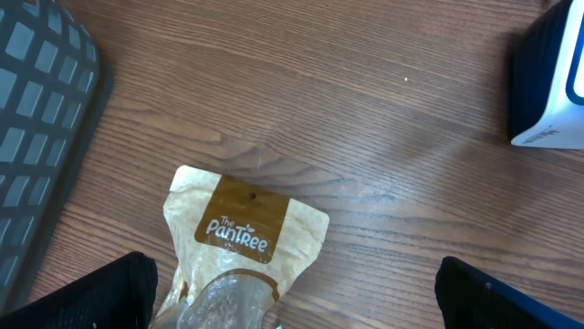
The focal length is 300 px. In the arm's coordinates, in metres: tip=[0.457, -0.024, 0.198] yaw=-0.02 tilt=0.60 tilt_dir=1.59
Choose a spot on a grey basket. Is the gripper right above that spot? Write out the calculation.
Grey basket: pixel (49, 56)
Where the gripper would land: (296, 231)
Gap right in the image ~ -0.188 m
Gap up in the image ~ 0.133 m
Image right, in the arm's axes = (cos(yaw), sin(yaw)) = (cos(-0.02), sin(-0.02)) = (1.000, -0.020)
Image up, in the arm's axes = (-sin(yaw), cos(yaw)) = (0.020, 1.000)
Move = gap right * image right + gap up * image up = -0.188 * (1.000, -0.020) + 0.133 * (0.020, 1.000) = (-0.185, 0.137) m
Goal = tip + move = (0.457, -0.024) + (-0.185, 0.137) = (0.272, 0.113) m
Distance to move = sqrt((-0.185)**2 + 0.137**2) = 0.230 m
Lined up (within 0.02 m)? 0.230 >= 0.02, so no
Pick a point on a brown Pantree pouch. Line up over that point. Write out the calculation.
Brown Pantree pouch: pixel (248, 233)
Where the gripper would land: (296, 231)
Gap right in the image ~ -0.040 m
Gap up in the image ~ -0.001 m
Image right, in the arm's axes = (cos(yaw), sin(yaw)) = (cos(-0.02), sin(-0.02)) = (1.000, -0.020)
Image up, in the arm's axes = (-sin(yaw), cos(yaw)) = (0.020, 1.000)
Move = gap right * image right + gap up * image up = -0.040 * (1.000, -0.020) + (-0.001) * (0.020, 1.000) = (-0.040, 0.000) m
Goal = tip + move = (0.457, -0.024) + (-0.040, 0.000) = (0.417, -0.024) m
Distance to move = sqrt((-0.040)**2 + 0.000**2) = 0.040 m
Lined up before the move (within 0.02 m)? 0.040 >= 0.02, so no
